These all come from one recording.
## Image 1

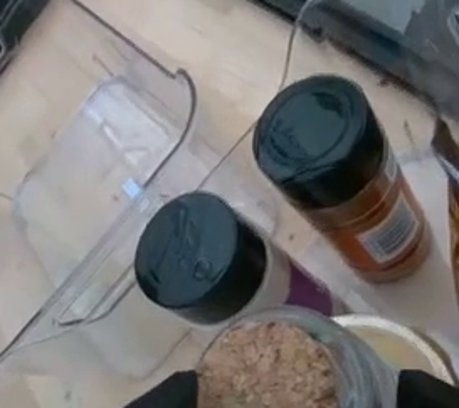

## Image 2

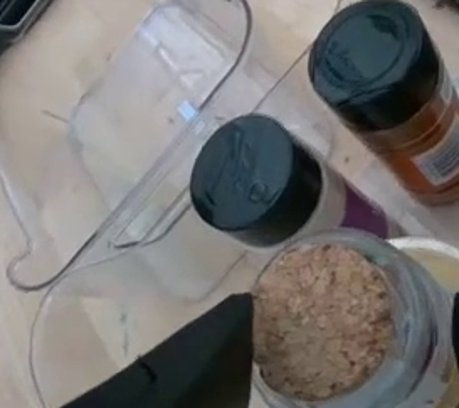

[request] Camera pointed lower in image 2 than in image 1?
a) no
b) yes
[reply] b
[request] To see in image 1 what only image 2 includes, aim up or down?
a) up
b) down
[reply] b
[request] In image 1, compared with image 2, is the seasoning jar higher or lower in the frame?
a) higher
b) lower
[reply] b
